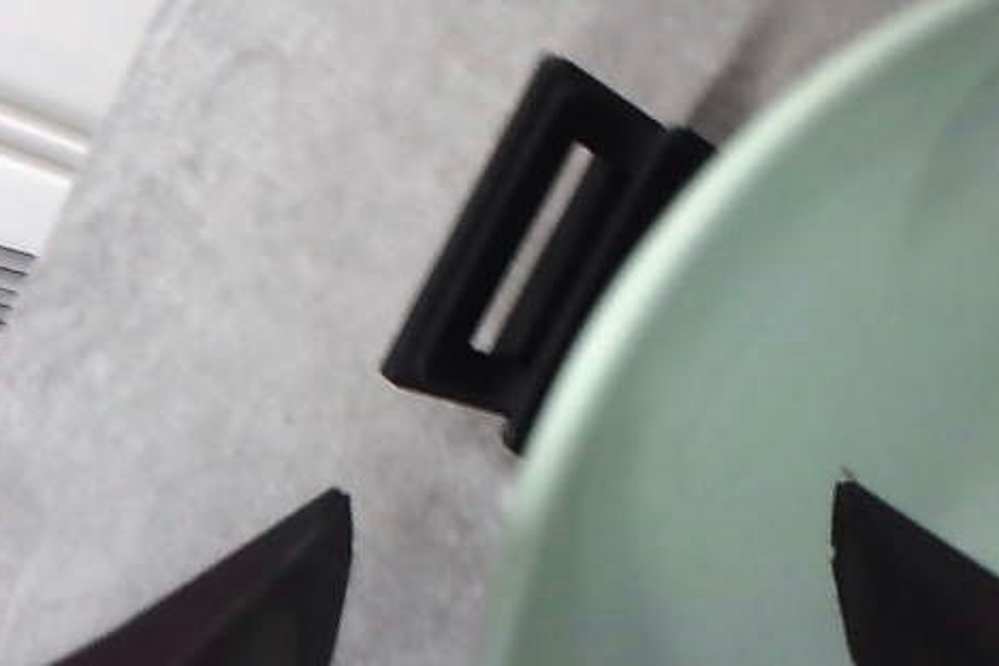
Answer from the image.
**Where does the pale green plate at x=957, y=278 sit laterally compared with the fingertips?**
0.058 m to the right

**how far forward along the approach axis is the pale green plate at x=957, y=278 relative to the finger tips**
0.040 m

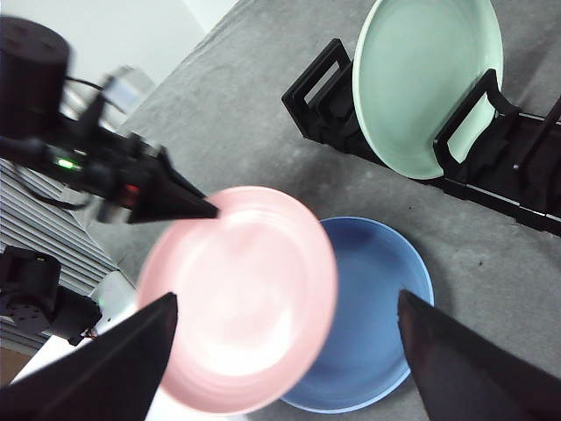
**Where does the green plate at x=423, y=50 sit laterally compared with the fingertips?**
0.135 m to the right

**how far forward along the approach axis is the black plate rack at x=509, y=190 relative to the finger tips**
0.261 m

